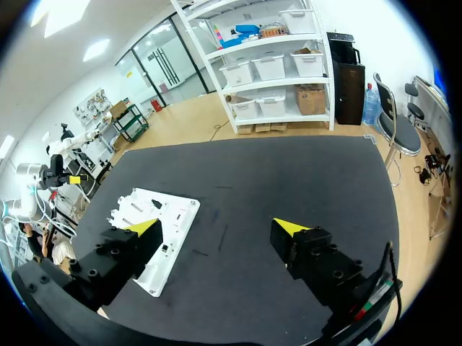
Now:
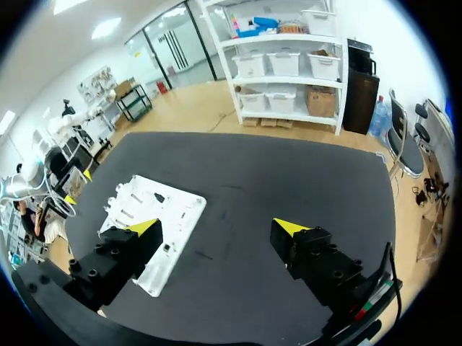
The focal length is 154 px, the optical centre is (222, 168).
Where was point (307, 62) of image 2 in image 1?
[291, 62]
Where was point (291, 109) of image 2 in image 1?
[282, 111]
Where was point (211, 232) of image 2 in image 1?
[206, 230]
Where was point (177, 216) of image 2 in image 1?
[173, 218]
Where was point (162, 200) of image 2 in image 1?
[159, 207]
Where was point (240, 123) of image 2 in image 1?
[235, 132]
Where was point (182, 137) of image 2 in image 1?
[176, 148]
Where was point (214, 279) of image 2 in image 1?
[211, 275]
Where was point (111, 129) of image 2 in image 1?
[111, 151]
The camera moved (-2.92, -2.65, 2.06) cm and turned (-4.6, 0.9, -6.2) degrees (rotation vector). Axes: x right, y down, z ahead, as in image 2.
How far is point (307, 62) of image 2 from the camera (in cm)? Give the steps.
Match in image 1: (291, 62)
Lens distortion: too large to triangulate
Depth by eye ≈ 100.2 cm
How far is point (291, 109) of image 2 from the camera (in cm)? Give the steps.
Match in image 1: (282, 111)
Lens distortion: too large to triangulate
Depth by eye ≈ 128.7 cm
